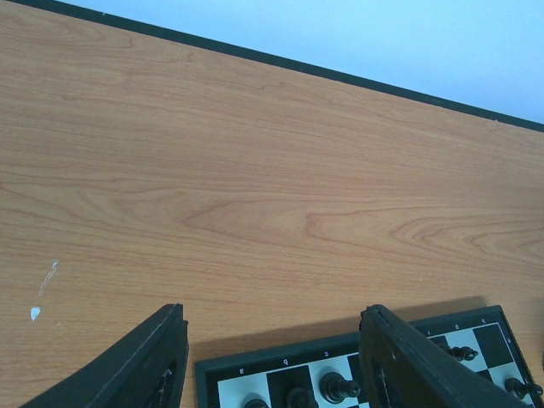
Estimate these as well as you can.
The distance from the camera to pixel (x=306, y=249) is 29.6 centimetres.
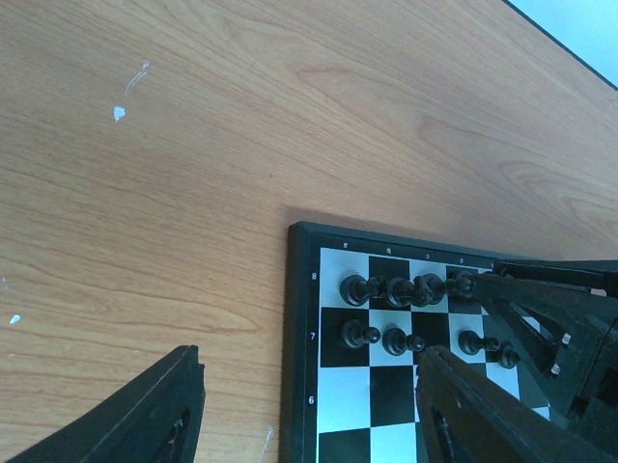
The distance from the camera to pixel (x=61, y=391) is 15.9 centimetres.
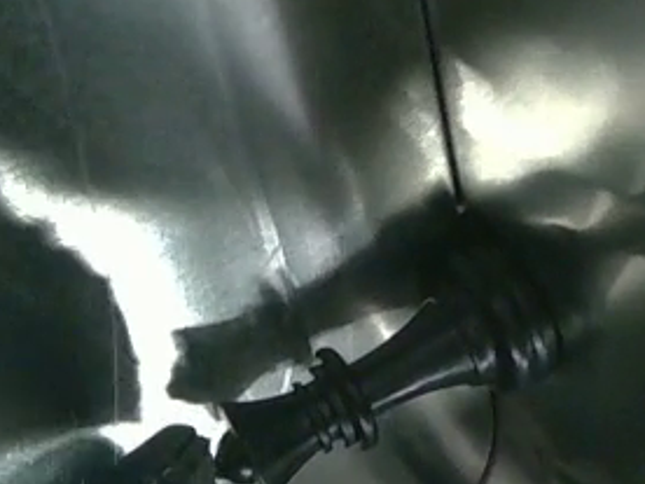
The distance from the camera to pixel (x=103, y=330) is 10.5 centimetres.
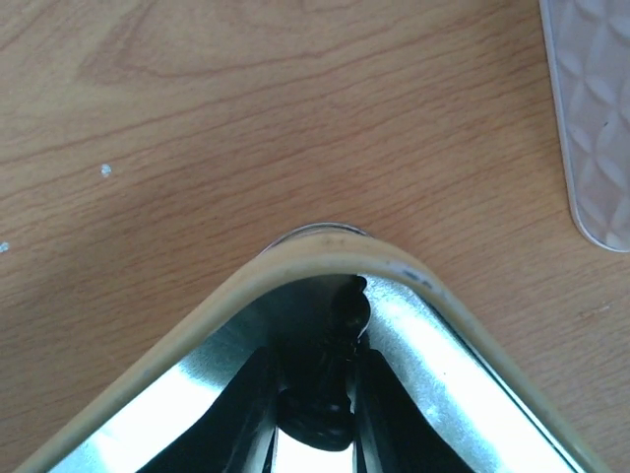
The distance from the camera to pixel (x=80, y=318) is 10.2 centimetres.
